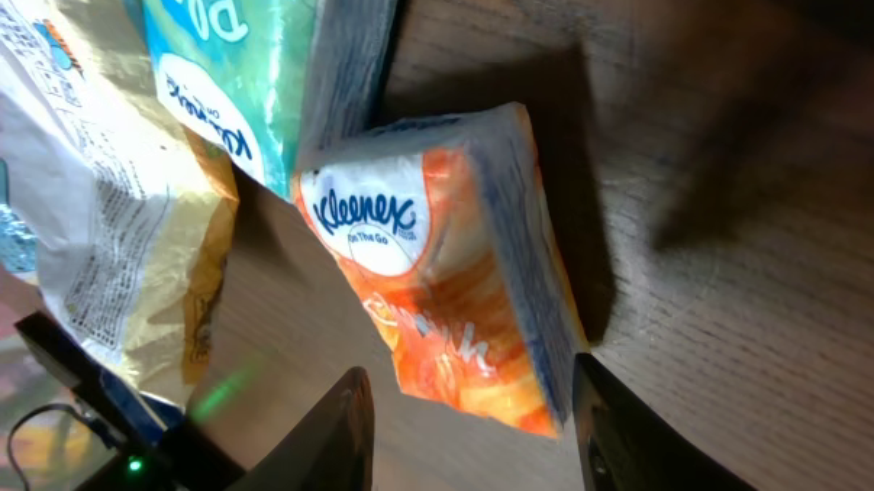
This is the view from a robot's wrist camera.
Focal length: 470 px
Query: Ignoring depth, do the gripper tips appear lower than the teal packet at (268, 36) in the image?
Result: yes
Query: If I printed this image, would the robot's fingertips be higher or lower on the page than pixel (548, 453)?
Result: higher
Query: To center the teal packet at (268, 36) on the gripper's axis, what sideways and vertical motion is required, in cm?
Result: left: 3.5 and up: 6.7
